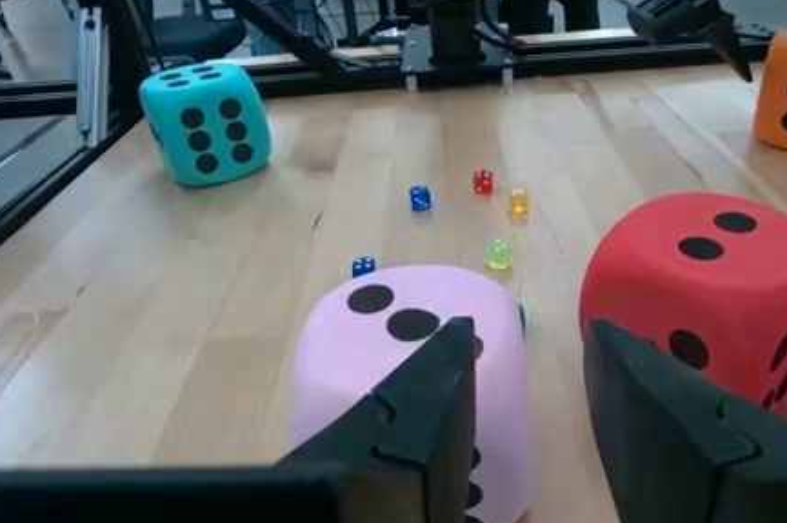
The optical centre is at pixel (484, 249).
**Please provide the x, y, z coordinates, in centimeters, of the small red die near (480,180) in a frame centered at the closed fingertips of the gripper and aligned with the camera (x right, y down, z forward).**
(-1.1, -6.6, 33.6)

